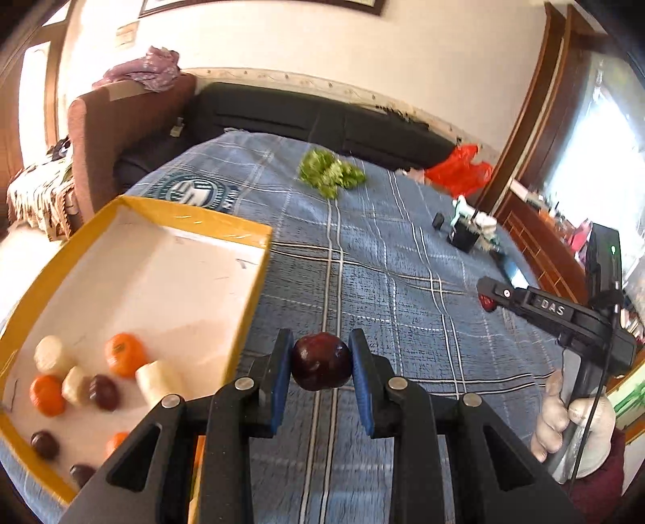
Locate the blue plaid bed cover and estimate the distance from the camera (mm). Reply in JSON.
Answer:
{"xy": [403, 282], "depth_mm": 322}

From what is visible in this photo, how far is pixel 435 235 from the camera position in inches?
18.05

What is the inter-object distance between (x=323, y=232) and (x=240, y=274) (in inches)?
5.58

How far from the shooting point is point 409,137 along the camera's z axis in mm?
1312

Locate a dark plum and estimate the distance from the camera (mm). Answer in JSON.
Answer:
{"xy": [321, 362], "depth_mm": 103}

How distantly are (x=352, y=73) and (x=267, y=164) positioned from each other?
1.35 metres

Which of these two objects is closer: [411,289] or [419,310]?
[419,310]

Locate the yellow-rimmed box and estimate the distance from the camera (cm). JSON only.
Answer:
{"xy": [250, 232], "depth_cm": 27.3}

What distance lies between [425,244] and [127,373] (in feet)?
1.45

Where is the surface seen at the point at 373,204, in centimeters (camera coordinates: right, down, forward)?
(10.2, -13.1, 46.4)

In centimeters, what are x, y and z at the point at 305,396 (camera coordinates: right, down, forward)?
(-1.3, 10.4, 18.8)

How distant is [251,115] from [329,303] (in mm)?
1457

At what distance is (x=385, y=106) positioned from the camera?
1.35 meters

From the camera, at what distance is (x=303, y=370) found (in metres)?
0.10

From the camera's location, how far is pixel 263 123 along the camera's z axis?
1.27 meters

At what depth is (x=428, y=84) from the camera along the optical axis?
120.6 cm

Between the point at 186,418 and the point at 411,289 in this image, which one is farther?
the point at 411,289

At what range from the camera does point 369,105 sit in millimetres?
1354

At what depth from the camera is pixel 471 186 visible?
3.508ft

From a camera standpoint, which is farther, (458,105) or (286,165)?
(458,105)
